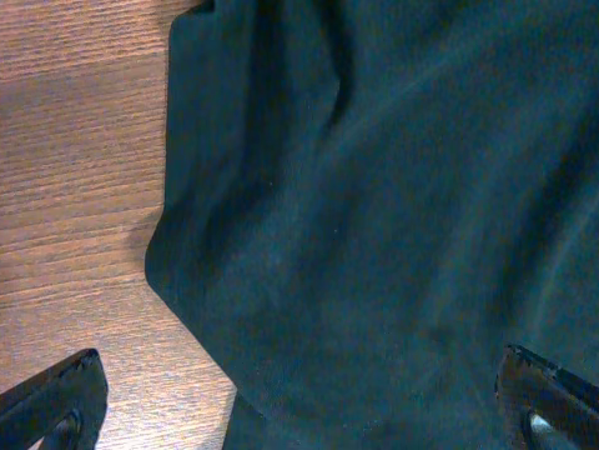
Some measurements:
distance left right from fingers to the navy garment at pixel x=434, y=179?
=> 6 cm right
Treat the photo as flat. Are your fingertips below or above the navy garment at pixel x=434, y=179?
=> below
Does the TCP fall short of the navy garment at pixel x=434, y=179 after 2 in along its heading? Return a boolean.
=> true
